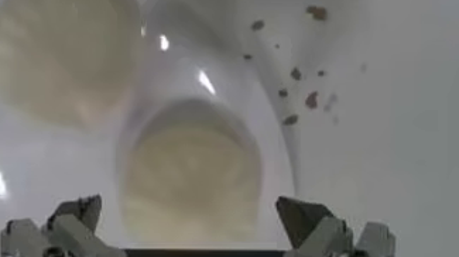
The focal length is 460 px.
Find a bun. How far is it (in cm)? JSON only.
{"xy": [189, 178], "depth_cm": 28.3}
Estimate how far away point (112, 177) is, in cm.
27.7
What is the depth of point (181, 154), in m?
0.28
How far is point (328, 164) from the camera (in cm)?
30.3
